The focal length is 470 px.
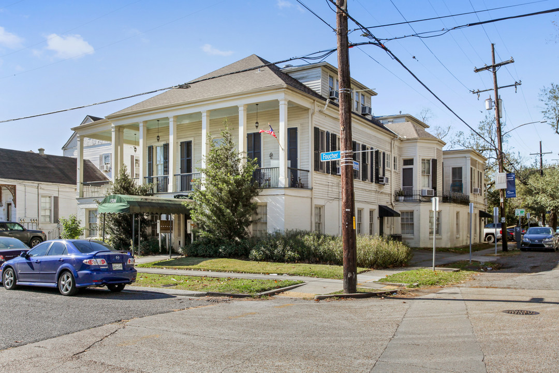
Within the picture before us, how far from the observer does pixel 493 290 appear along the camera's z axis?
13.1 meters

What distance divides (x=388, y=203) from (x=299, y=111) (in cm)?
1124

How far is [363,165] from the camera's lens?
91.1ft

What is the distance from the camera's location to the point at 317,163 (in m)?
23.0

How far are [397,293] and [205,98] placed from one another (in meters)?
13.8

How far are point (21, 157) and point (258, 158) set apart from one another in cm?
2221

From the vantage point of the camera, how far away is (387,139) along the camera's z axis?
3125 centimetres

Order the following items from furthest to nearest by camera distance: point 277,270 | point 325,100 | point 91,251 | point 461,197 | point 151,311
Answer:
point 461,197 > point 325,100 > point 277,270 > point 91,251 > point 151,311

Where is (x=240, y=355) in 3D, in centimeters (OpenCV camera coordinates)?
(-51, 225, 633)

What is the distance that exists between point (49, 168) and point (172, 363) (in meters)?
35.2

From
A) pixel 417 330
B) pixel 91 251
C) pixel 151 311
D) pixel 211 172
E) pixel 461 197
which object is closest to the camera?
pixel 417 330

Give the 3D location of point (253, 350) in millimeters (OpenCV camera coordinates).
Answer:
(-355, 2277, 6574)

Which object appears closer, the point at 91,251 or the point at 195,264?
the point at 91,251

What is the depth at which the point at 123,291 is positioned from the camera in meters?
12.5

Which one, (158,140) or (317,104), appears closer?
(317,104)

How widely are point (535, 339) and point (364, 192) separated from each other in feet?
67.8

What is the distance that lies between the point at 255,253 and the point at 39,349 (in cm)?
1242

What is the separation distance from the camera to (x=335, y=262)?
722 inches

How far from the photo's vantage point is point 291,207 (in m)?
21.0

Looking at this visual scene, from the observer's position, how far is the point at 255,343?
700 centimetres

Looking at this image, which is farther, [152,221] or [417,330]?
[152,221]

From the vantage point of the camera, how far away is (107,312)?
942cm

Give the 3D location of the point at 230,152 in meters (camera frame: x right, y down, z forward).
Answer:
(-2.14, -1.49, 20.55)
